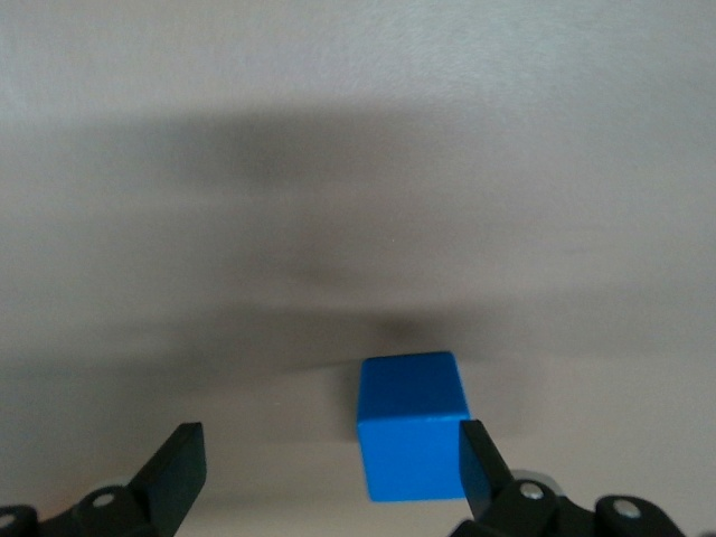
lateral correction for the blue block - right 1.3 inches
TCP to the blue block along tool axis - 1.2 inches
